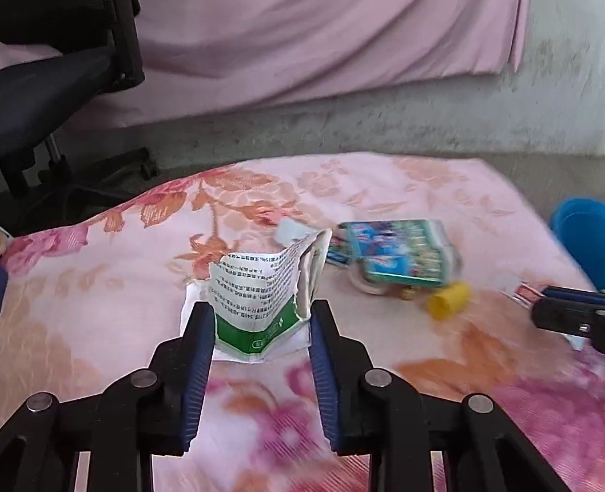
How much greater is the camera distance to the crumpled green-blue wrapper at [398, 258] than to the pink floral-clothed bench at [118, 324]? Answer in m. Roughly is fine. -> ~0.03 m
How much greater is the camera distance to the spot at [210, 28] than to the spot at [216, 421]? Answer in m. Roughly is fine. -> ~0.61 m
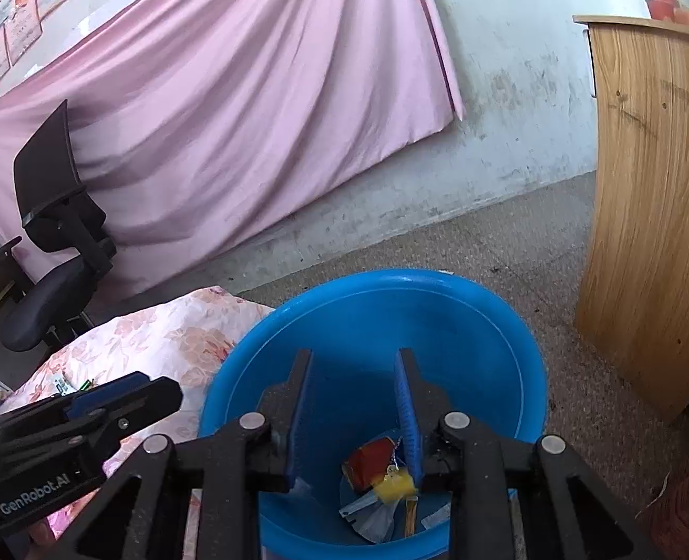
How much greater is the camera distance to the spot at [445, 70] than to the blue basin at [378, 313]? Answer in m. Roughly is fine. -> ~0.52 m
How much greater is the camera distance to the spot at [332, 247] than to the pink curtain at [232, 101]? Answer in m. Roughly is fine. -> ~0.39 m
